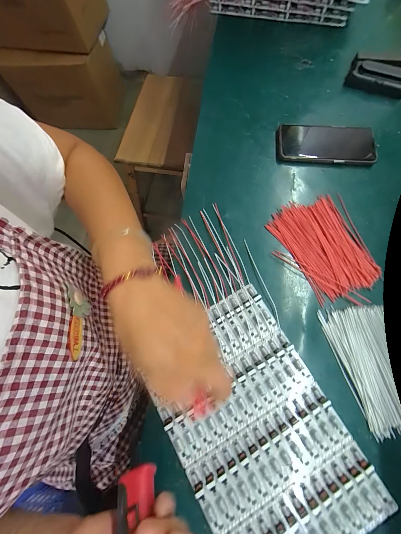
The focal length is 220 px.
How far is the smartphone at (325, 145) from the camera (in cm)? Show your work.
Opposite edges: (275, 143), (376, 146)
Real size across the view ~ 17.8 cm
Size in pixels = sqrt((376 - 275)**2 + (146 - 143)**2) = 101 px
Distance = focal length * real size / size in pixels = 220 * 17.8 / 101 = 38.8 cm
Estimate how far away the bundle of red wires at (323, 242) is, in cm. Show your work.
Opposite edges: (282, 207), (353, 302)
Real size across the view ~ 18.0 cm
Size in pixels = sqrt((353 - 282)**2 + (302 - 207)**2) = 119 px
Distance = focal length * real size / size in pixels = 220 * 18.0 / 119 = 33.3 cm
